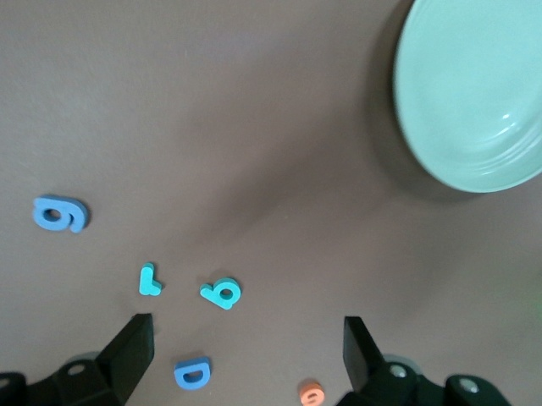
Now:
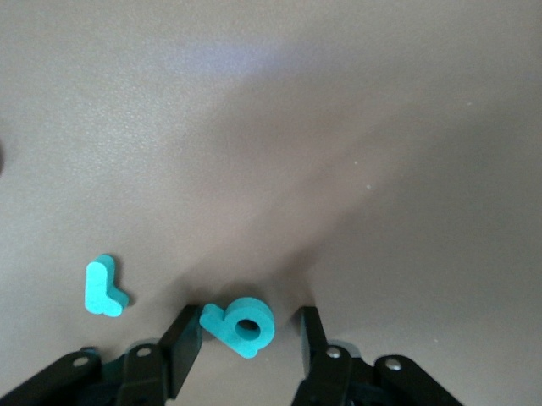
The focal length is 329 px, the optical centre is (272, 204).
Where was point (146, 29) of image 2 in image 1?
[170, 149]
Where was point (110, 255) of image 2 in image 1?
[150, 263]
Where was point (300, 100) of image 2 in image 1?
[249, 178]
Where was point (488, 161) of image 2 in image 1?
[339, 200]
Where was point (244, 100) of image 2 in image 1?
[221, 180]
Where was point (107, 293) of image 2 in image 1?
[152, 283]
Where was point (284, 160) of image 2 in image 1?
[242, 207]
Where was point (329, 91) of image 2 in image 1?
[262, 173]
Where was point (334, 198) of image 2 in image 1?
[268, 223]
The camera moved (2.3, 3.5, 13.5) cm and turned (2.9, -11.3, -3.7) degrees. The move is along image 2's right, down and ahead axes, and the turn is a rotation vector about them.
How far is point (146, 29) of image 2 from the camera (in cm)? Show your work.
Same point in image 1: (170, 149)
Lens distortion: small
Corrected for the turn = (170, 149) rotated by (-2.9, 11.3, 3.7) degrees = (241, 164)
Disparity in y = 164 - 29 = 135 px
Pixels from centre = 164 - 204 = -40 px
Depth = (focal length * move down - pixels from centre * move ahead) / disparity = (329 * 3.5 - (-40) * 13.5) / 135 = (1151.5 - (-540)) / 135 = 1691.5 / 135 = 12.5 cm
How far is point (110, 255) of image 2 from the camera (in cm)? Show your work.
Same point in image 1: (150, 263)
Lens distortion: small
Corrected for the turn = (150, 263) rotated by (-2.9, 11.3, 3.7) degrees = (215, 271)
Disparity in x = 215 - 110 = 105 px
Pixels from centre = 215 - 272 = -57 px
Depth = (focal length * move right - pixels from centre * move ahead) / disparity = (329 * 2.3 - (-57) * 13.5) / 105 = (756.7 - (-769.5)) / 105 = 1526.2 / 105 = 14.5 cm
